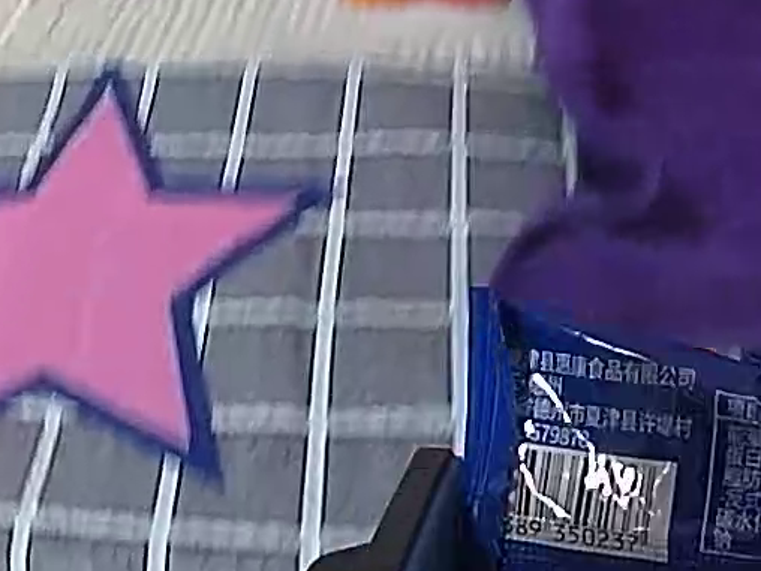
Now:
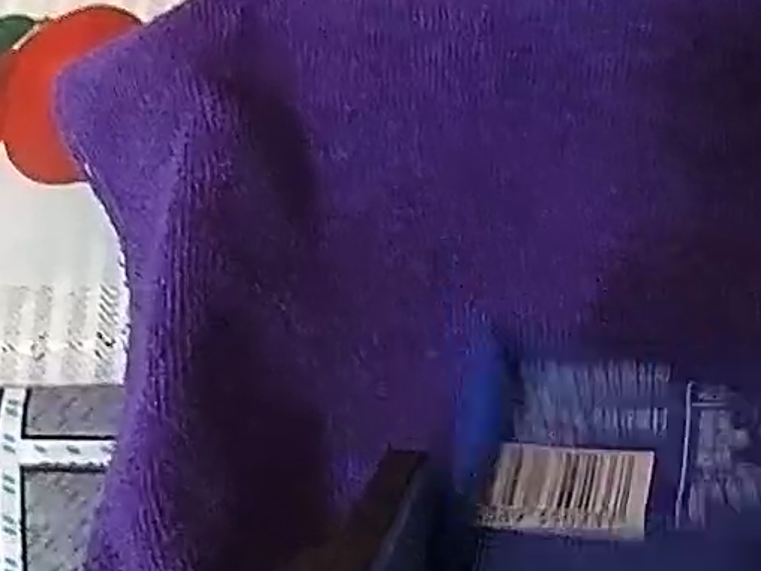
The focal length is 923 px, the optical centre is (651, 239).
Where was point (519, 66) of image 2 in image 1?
out of view
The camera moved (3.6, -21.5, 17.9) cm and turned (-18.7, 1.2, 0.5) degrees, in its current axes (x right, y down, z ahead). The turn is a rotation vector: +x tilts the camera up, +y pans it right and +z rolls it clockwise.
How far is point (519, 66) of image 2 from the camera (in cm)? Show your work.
Match in image 1: out of view, so can't triangulate
Depth by eye ≈ 16.5 cm
